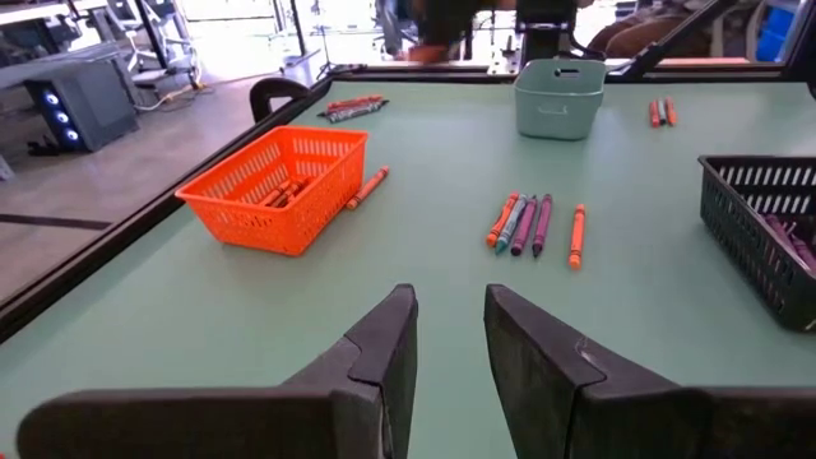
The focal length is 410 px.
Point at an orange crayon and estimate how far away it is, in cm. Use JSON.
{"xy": [491, 240], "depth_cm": 33.5}
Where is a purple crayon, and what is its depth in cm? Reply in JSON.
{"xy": [519, 241], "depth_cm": 33.1}
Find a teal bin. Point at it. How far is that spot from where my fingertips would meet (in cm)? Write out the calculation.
Where the fingertips would meet: at (450, 306), depth ≈ 11.0 cm
Teal bin: at (553, 77), depth ≈ 58.2 cm
Forward = object depth - fingertip depth = 58.2 - 11.0 = 47.2 cm
Right of the fingertips ≈ 19.1 cm
Down from the fingertips ≈ -24.1 cm
Straight-line distance = sqrt(forward^2 + right^2 + down^2) = sqrt(47.2^2 + 19.1^2 + (-24.1)^2) = 56.3 cm
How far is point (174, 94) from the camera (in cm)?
299.1
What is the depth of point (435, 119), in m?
0.583
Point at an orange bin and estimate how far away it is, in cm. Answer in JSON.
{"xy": [315, 153], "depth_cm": 43.3}
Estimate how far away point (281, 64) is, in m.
3.416
